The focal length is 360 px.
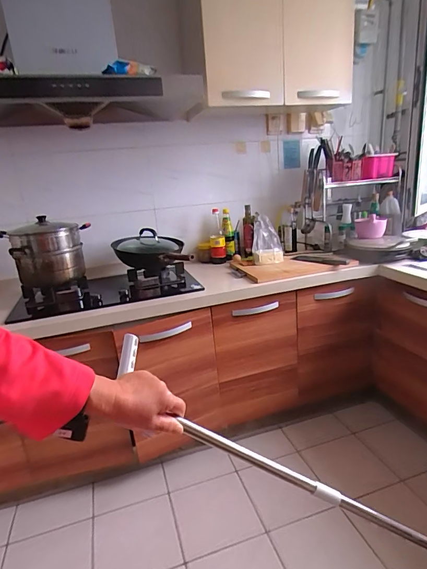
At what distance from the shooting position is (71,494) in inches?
56.81

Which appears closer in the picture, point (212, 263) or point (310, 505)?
point (310, 505)

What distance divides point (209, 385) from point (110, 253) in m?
0.79

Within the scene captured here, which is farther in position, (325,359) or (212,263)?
(212,263)

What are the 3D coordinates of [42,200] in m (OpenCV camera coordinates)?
(-0.821, -0.405, 1.722)

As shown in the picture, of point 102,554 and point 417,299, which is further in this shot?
point 417,299

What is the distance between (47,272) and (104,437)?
66.9 centimetres

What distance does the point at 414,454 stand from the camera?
1.56 m

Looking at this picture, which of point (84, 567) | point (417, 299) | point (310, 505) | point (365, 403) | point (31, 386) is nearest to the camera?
point (31, 386)

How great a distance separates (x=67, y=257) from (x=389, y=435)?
1.63 m

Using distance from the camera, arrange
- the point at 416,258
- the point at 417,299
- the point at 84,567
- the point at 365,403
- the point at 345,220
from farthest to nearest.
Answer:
1. the point at 345,220
2. the point at 365,403
3. the point at 416,258
4. the point at 417,299
5. the point at 84,567

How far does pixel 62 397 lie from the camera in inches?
16.39

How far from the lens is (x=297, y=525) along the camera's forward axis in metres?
1.23

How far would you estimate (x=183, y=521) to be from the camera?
4.254ft

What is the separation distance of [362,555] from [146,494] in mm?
787

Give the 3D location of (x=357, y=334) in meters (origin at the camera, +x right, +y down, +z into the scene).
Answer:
(0.691, 0.242, 1.724)

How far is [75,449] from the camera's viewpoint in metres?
1.37

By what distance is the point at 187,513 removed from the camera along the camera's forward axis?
132.8cm

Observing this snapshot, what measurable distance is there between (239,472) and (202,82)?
1484 millimetres

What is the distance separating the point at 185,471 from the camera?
1495mm

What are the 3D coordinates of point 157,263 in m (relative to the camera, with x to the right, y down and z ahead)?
(-0.231, -0.088, 1.492)

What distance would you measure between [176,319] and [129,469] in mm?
693

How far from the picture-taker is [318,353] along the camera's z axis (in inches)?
65.58
